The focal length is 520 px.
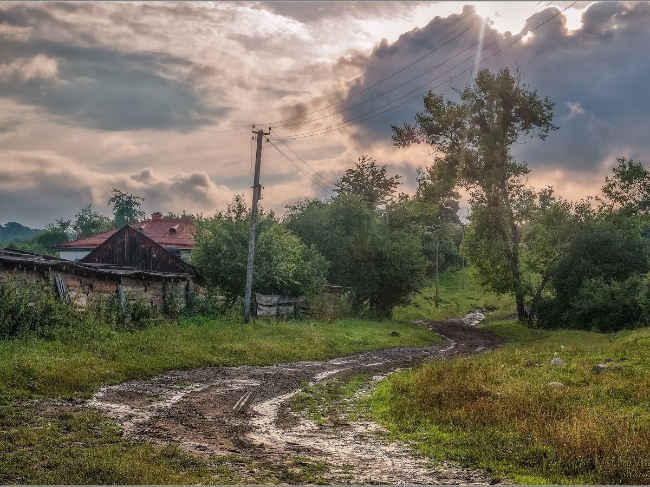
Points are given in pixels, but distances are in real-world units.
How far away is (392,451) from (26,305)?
13250 mm

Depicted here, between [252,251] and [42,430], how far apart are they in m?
16.7

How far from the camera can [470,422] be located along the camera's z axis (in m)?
10.1

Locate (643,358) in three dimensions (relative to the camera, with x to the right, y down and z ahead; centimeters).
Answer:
(1008, 364, 1618)

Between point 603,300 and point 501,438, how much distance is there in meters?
28.7

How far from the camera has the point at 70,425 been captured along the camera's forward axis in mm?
9046

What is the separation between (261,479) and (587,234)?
3752cm

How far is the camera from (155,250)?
37937mm

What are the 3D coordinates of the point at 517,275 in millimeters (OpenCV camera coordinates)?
(14715, 2470, 39491)

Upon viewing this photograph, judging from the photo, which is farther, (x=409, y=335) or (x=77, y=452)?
(x=409, y=335)

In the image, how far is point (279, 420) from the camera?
10829 millimetres

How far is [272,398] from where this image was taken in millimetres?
13201

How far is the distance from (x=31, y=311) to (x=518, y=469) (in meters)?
15.2

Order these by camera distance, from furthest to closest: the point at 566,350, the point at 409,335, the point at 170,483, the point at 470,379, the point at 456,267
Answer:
1. the point at 456,267
2. the point at 409,335
3. the point at 566,350
4. the point at 470,379
5. the point at 170,483

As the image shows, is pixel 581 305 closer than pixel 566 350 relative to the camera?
No

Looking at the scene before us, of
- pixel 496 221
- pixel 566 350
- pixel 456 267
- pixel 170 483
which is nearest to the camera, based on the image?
pixel 170 483

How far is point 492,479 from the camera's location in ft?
23.7

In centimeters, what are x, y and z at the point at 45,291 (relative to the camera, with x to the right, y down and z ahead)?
(-982, 171, 1862)

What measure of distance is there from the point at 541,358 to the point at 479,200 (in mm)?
23316

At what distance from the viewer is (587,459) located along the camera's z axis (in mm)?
7577

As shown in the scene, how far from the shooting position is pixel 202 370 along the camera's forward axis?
16384mm

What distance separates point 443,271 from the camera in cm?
7217

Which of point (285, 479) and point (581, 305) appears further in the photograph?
point (581, 305)
